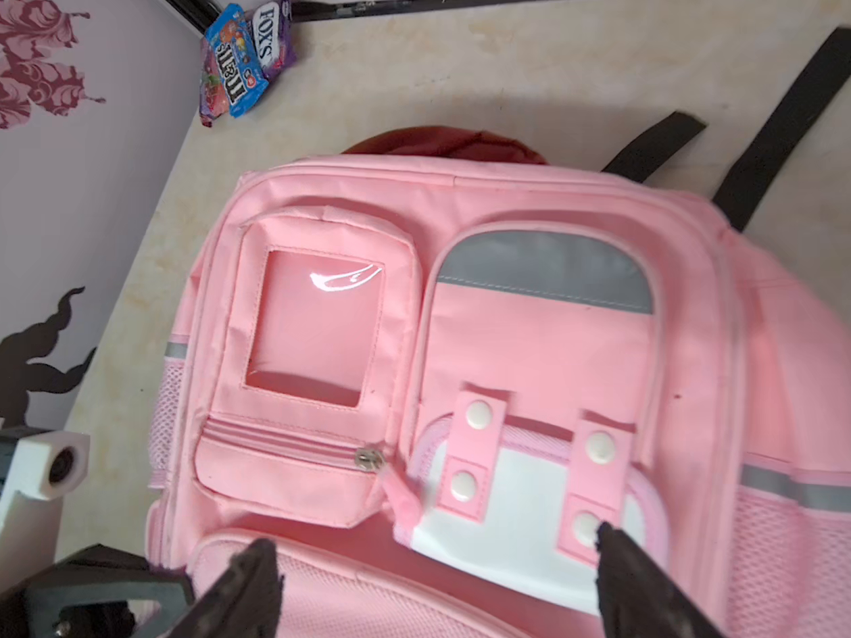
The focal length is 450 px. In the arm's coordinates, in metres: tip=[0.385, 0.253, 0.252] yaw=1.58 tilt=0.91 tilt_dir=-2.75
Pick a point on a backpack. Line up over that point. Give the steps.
Backpack: at (504, 346)
Going straight down, the gripper lands at: (564, 525)
Offset right in the picture ≈ -0.022 m
Offset up in the picture ≈ 0.078 m
Picture right, in the arm's axes = (cos(yaw), sin(yaw)) = (cos(1.58), sin(1.58)) = (-0.009, 1.000)
Picture up, in the arm's axes = (-sin(yaw), cos(yaw)) = (-1.000, -0.009)
Move = offset right × picture right + offset up × picture up = -0.022 × (-0.009, 1.000) + 0.078 × (-1.000, -0.009) = (-0.078, -0.023) m
New position = tip + move = (0.385, 0.253) + (-0.078, -0.023) = (0.307, 0.230) m
Distance to move = √((-0.078)² + (-0.023)²) = 0.081 m
Already lined up (within 0.02 m)? 0.081 ≥ 0.02, so no
